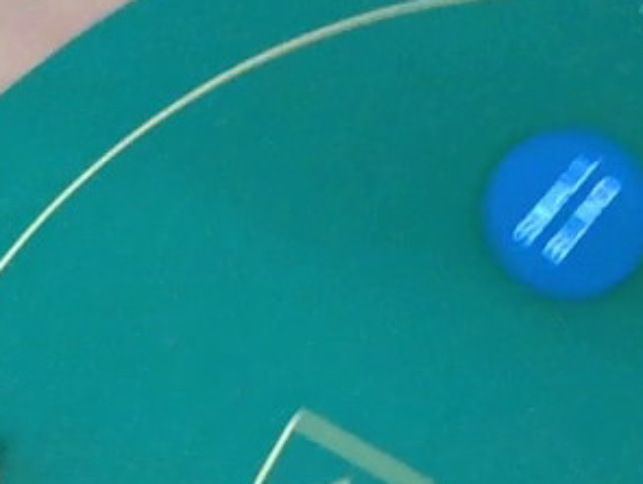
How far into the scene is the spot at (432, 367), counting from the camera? 23.2 cm.
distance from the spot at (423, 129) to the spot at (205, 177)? 6.4 cm.
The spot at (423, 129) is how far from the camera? 25.2 cm.
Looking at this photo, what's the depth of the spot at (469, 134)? 25.1 cm.
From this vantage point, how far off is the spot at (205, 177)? 25.3 cm.
